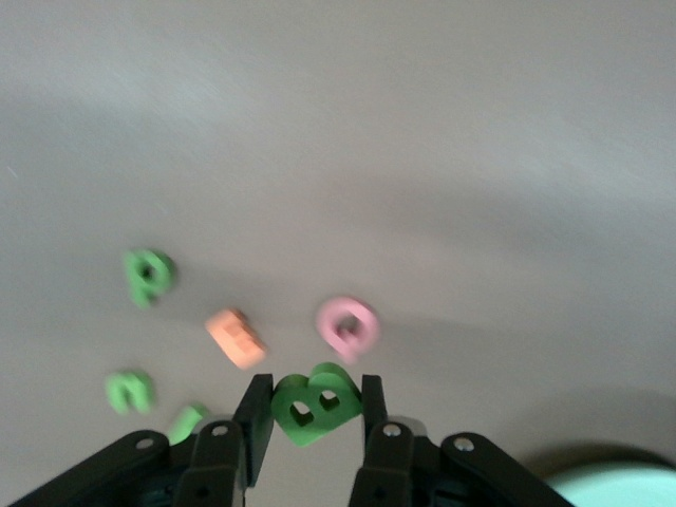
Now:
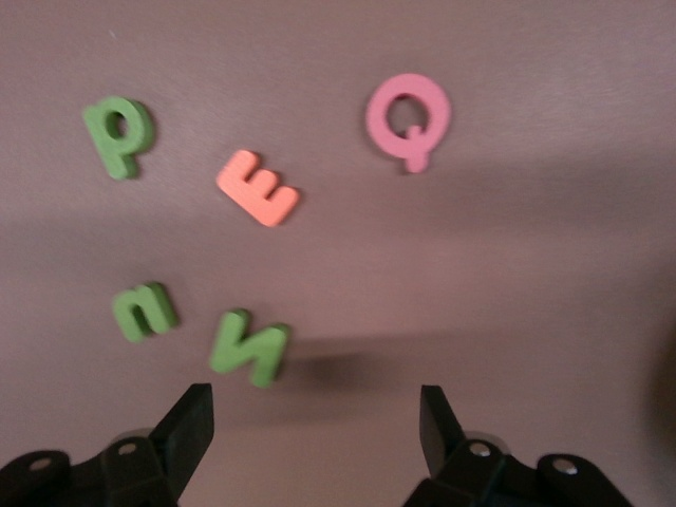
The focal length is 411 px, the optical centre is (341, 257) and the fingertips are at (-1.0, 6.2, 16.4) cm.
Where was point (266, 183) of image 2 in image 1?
[241, 336]
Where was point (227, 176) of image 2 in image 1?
[214, 324]
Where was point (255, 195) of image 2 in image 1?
[231, 345]
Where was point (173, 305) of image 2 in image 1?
[154, 396]
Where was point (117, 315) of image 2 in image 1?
[111, 393]
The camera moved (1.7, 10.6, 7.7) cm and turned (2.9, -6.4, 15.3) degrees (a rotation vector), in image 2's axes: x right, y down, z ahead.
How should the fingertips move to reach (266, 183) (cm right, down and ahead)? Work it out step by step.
Match in image 1: (241, 336)
Lens distortion: small
Corrected for the turn = (241, 336) rotated by (-2.9, 6.4, -15.3) degrees = (314, 374)
Parallax in y = 374 − 183 = 191 px
Pixels from centre = 374 − 257 = 117 px
Depth = (focal length × move down − pixels from centre × move ahead) / parallax = (411 × 10.6 − 117 × 7.7) / 191 = (4356.6 − 900.9) / 191 = 3455.7 / 191 = 18.1 cm
Right of the camera = (x − centre x) × depth / focal length = (266 − 341) × 18.1 / 411 = -3.3 cm
Down from the camera = (y − centre y) × depth / focal length = (183 − 257) × 18.1 / 411 = -3.3 cm
From the fingertips = (right, down, depth) − fingertips = (-3.3, -3.3, 18.1) − (-1.0, 6.2, 16.4) = (-2.3, -9.5, 1.7) cm
Between the fingers? no
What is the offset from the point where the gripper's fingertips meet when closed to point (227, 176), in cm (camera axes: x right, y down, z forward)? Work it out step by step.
Match in image 1: (214, 324)
Lens distortion: small
Corrected for the turn = (214, 324) rotated by (-2.9, 6.4, -15.3) degrees = (286, 368)
Parallax in y = 368 − 176 = 192 px
Pixels from centre = 368 − 257 = 111 px
Depth = (focal length × move down − pixels from centre × move ahead) / parallax = (411 × 10.6 − 111 × 7.7) / 192 = (4356.6 − 854.7) / 192 = 3501.9 / 192 = 18.2 cm
Right of the camera = (x − centre x) × depth / focal length = (227 − 341) × 18.2 / 411 = -5.0 cm
Down from the camera = (y − centre y) × depth / focal length = (176 − 257) × 18.2 / 411 = -3.6 cm
From the fingertips = (right, down, depth) − fingertips = (-5.0, -3.6, 18.2) − (-1.0, 6.2, 16.4) = (-4.0, -9.8, 1.8) cm
Between the fingers? no
